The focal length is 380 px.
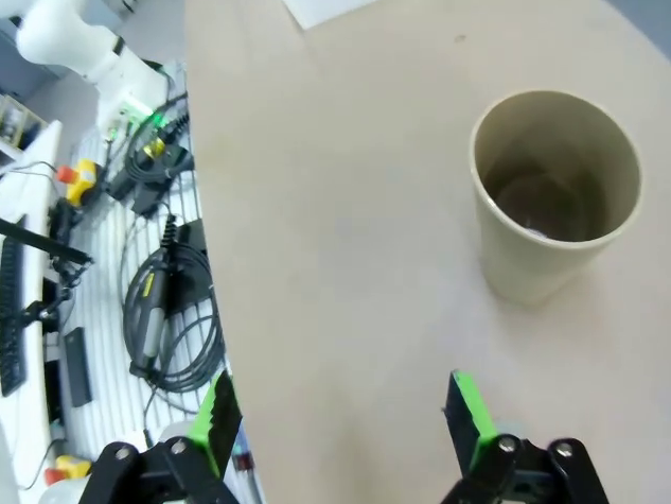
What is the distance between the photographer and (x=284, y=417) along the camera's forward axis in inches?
12.18

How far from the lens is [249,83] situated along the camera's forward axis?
1.542ft

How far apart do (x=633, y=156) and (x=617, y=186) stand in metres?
0.029

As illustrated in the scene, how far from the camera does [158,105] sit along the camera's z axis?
0.739 m

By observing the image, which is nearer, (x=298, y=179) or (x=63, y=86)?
(x=298, y=179)

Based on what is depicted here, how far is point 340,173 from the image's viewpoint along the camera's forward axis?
0.372 m

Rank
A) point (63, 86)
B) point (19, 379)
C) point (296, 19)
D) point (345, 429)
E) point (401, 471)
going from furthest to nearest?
point (63, 86) > point (19, 379) > point (296, 19) > point (345, 429) > point (401, 471)

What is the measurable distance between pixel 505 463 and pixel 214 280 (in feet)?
1.127

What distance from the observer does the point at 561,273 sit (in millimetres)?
186

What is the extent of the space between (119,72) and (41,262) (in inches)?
17.23

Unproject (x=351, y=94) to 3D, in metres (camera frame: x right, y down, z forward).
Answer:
(0.017, -0.174, 0.402)

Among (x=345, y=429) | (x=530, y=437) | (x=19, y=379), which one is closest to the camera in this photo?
(x=530, y=437)

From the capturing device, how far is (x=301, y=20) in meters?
0.486

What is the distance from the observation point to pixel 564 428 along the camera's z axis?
0.764ft

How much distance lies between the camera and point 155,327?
1.696ft

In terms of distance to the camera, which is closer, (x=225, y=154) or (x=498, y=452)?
(x=498, y=452)

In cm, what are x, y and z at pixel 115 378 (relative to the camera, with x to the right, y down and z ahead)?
(-38.4, 21.5, 56.6)

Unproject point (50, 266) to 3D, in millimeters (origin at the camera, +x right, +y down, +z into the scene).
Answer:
(-635, 26, 690)

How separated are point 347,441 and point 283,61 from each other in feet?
1.475

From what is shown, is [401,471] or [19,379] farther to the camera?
[19,379]

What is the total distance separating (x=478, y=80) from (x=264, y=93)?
0.842 feet

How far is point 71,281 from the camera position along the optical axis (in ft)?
2.041

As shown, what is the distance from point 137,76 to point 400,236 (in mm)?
687
